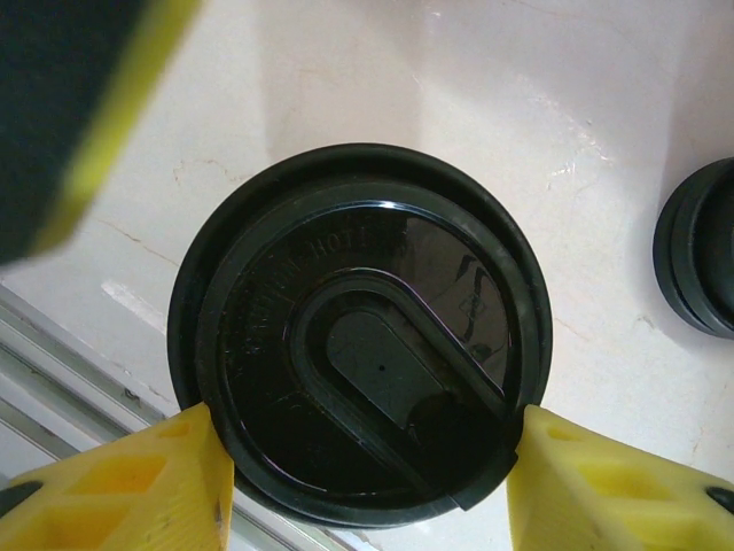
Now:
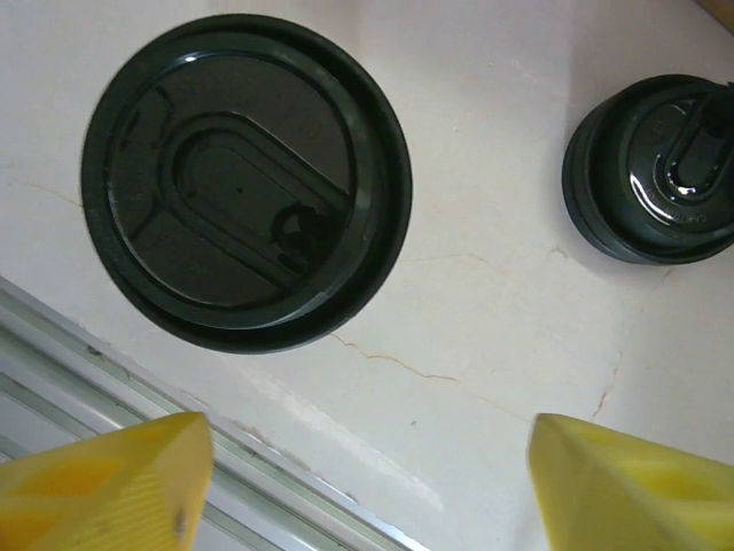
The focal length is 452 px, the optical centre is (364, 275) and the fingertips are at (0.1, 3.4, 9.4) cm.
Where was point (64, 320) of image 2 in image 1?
[104, 363]
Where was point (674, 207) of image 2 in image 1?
out of view
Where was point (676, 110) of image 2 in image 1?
out of view
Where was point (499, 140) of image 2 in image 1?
[592, 201]
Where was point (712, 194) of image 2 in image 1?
out of view
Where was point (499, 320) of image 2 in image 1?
[579, 389]
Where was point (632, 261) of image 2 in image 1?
[722, 336]
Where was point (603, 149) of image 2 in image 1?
[709, 223]
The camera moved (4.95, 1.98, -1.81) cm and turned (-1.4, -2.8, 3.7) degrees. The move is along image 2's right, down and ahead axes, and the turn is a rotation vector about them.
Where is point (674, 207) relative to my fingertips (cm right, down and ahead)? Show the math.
Same point in image 1: out of view, so can't triangulate
Depth ≈ 19.9 cm
Right of the camera ≈ 13.8 cm
Down from the camera ≈ -3.0 cm
From the fingertips = (right, down, depth) - fingertips = (13.8, -3.0, 19.9) - (0.1, 3.4, 9.4) = (13.7, -6.4, 10.5) cm
Between the fingers? no
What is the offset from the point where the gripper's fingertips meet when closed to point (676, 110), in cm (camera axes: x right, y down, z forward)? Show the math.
Same point in image 1: out of view, so can't triangulate
Depth ≈ 19.5 cm
Right of the camera ≈ 13.6 cm
Down from the camera ≈ -7.2 cm
From the fingertips = (right, down, depth) - fingertips = (13.6, -7.2, 19.5) - (0.1, 3.4, 9.4) = (13.5, -10.6, 10.1) cm
Between the fingers? no
